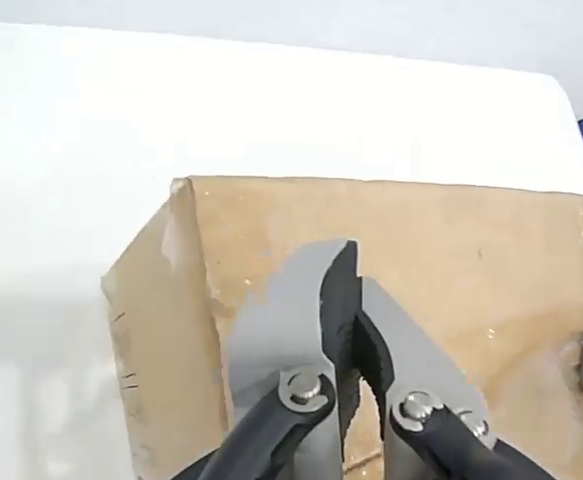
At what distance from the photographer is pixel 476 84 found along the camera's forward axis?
602 mm

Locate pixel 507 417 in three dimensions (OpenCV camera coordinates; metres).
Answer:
(0.114, 0.094, 0.230)

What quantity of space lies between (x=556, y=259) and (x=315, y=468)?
0.882 ft

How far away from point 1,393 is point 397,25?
5.514ft

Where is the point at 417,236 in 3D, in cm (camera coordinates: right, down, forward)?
(6.2, -0.2, 22.9)

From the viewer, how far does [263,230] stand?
7.24 inches

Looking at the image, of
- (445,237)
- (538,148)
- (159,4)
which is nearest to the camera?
(445,237)

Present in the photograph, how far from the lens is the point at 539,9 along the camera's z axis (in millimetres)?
2295

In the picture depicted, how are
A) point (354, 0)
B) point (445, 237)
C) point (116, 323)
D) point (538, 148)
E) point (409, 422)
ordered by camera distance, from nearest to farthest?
point (409, 422)
point (445, 237)
point (116, 323)
point (538, 148)
point (354, 0)

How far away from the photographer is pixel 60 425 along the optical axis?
272mm

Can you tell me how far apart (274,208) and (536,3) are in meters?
2.715

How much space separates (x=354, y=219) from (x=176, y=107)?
216 mm

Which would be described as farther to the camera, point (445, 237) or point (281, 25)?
point (281, 25)

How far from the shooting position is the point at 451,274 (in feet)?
0.774

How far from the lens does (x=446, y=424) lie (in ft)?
0.254

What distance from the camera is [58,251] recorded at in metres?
0.302

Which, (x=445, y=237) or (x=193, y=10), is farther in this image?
(x=193, y=10)

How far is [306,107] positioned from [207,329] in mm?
314

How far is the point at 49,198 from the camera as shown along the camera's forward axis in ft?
1.014

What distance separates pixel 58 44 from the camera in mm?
341

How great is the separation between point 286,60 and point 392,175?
14.5 centimetres

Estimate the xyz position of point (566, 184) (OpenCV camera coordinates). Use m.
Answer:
(0.405, -0.086, 0.658)
